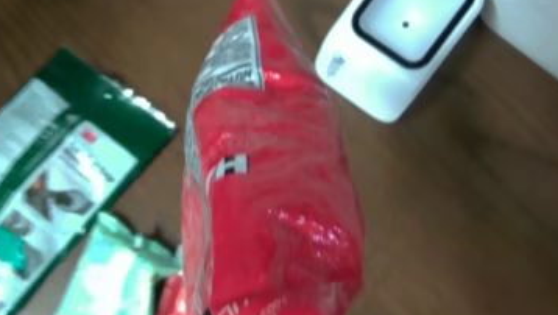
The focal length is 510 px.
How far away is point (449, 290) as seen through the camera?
42.9 cm

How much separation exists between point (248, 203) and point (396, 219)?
0.376 m

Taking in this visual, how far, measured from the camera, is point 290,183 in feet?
0.296

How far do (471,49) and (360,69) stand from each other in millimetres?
137

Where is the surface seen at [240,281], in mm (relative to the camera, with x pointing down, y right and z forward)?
(19, -6, 77)

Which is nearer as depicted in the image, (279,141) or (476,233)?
(279,141)

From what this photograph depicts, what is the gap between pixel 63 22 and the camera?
47.7cm

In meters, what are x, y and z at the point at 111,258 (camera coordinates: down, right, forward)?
(0.080, -0.133, 0.392)

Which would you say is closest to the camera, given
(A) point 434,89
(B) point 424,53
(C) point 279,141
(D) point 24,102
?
(C) point 279,141

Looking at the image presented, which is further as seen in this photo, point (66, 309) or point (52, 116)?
point (52, 116)

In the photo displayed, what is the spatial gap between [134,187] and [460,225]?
0.284 m

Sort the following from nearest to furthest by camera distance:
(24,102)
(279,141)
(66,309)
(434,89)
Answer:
(279,141) → (66,309) → (24,102) → (434,89)

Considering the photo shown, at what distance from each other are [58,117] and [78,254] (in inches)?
4.81

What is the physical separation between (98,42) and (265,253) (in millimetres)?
447

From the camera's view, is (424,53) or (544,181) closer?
(424,53)

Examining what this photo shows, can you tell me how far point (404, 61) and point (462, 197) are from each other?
0.132 meters

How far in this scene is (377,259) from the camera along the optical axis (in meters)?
0.432

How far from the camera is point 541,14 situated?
45.3 centimetres

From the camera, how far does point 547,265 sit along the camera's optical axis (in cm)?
44.0

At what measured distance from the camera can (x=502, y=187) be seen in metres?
0.457

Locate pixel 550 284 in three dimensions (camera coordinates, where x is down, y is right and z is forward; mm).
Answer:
(107, 227, 436)

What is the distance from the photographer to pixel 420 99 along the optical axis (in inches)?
18.77

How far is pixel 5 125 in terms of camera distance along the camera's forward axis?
1.422ft
